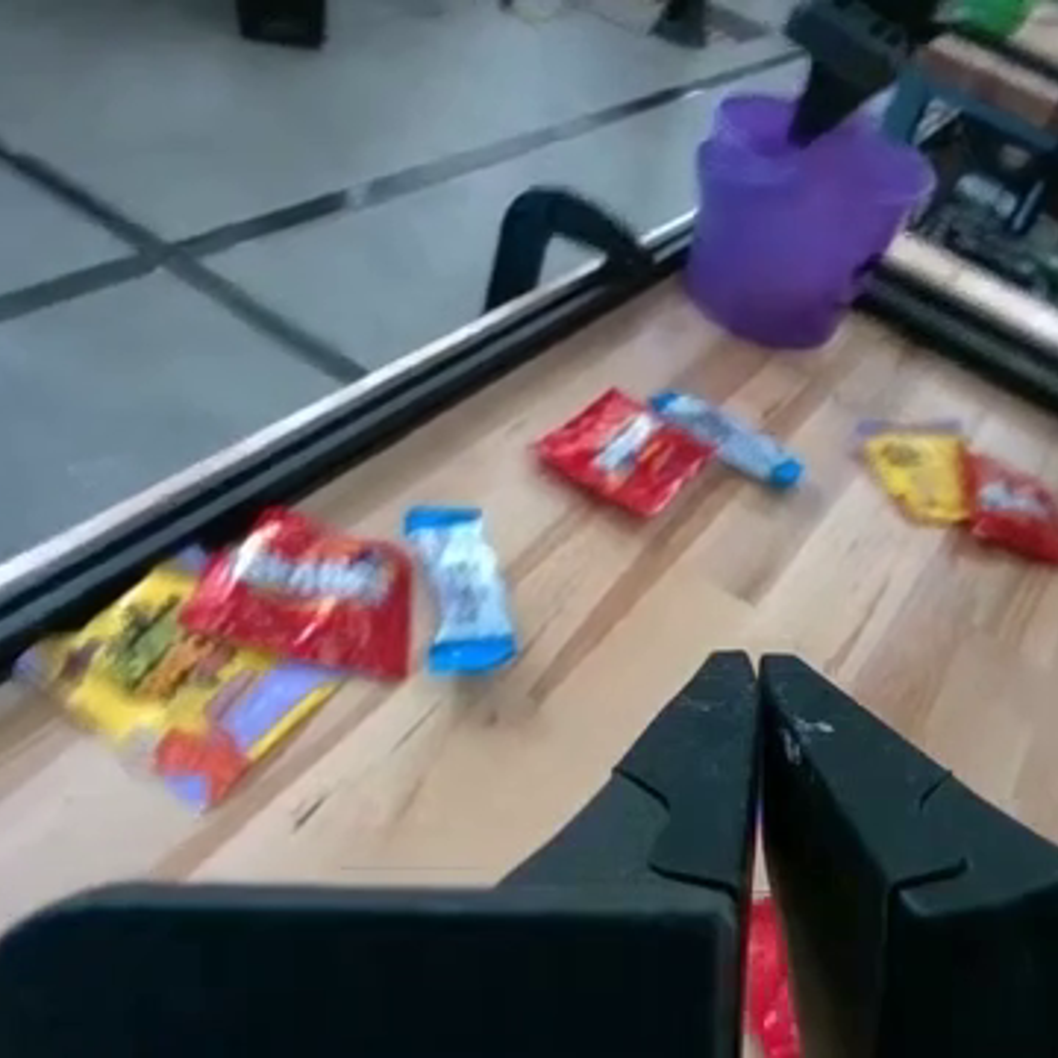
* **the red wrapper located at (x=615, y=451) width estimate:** 2.6 inches
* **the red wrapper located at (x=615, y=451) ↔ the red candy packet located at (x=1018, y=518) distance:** 9.3 inches
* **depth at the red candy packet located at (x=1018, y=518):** 21.3 inches
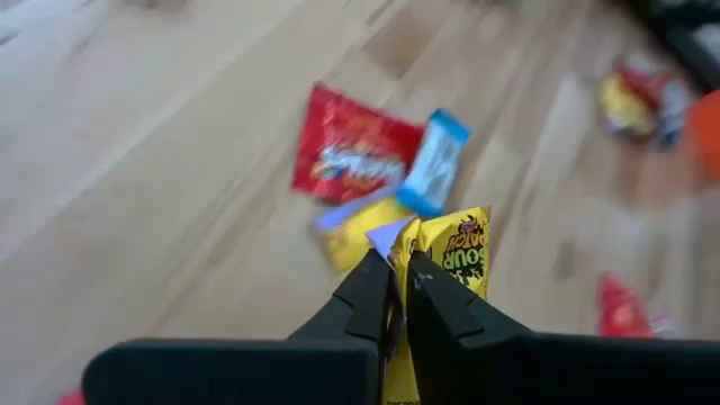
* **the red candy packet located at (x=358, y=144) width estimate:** 2.8 inches
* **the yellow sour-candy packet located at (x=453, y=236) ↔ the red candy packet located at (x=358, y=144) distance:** 5.0 inches
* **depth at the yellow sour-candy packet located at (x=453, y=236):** 4.9 inches
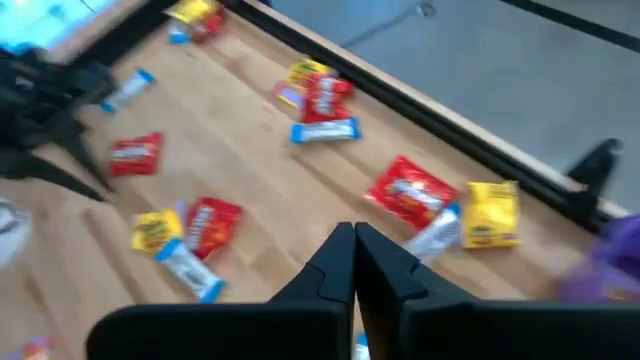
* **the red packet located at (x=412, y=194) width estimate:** 3.1 inches
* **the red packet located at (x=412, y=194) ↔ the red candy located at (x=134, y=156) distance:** 15.7 inches
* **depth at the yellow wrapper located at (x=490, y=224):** 13.3 inches
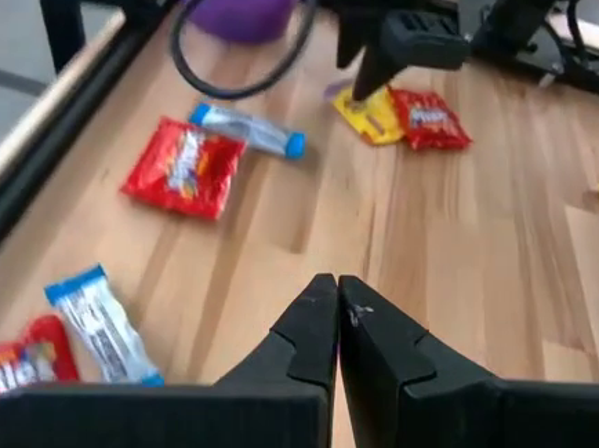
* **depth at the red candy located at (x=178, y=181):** 12.5 inches
